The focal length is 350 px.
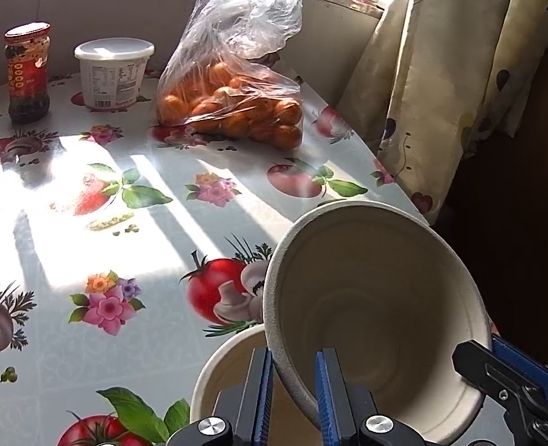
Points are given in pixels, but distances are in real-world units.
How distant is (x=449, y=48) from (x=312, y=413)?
23.32 inches

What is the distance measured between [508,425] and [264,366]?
0.112 m

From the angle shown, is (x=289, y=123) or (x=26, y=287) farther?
(x=289, y=123)

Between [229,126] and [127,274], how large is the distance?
253mm

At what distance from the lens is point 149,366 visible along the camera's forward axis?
21.0 cm

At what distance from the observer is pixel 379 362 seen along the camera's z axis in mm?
182

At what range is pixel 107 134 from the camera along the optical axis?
0.397 meters

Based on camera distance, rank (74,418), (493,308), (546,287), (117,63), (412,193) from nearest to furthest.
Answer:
(74,418) < (117,63) < (412,193) < (546,287) < (493,308)

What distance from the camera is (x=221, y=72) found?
0.437m

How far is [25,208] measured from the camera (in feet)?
0.909

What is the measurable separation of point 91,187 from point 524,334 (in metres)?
1.132

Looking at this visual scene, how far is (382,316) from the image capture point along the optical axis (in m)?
0.194

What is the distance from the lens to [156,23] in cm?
54.7

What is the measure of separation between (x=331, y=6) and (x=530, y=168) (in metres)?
0.681

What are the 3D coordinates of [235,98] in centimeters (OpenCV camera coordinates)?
(-5.1, -16.1, 42.6)

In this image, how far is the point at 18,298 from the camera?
212 mm

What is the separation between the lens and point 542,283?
2.511 feet

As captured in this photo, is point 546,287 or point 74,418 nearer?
point 74,418

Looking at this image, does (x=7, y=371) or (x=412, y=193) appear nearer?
(x=7, y=371)

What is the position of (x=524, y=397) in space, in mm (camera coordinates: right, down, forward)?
(108, 71, 105)

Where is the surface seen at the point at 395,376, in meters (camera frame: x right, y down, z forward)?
(0.071, 0.087, 0.177)

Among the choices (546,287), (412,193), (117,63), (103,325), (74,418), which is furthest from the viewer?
(546,287)

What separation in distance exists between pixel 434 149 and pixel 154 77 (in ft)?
1.686
